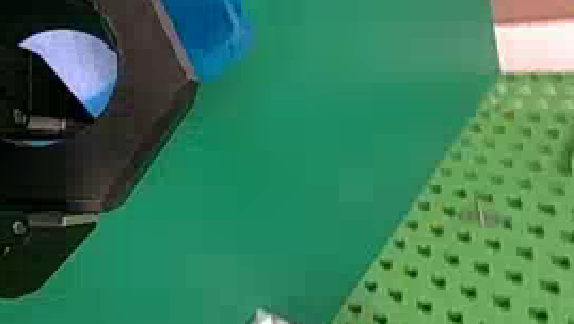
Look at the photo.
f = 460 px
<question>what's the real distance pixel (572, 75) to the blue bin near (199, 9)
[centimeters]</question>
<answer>91.4 cm</answer>
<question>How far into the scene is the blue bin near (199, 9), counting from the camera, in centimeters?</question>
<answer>42.2 cm</answer>
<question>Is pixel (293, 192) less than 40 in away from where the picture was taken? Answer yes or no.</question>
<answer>yes</answer>
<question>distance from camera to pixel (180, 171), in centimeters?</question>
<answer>50.8 cm</answer>
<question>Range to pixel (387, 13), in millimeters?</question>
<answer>747 mm</answer>
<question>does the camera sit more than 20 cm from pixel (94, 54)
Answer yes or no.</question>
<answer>yes</answer>
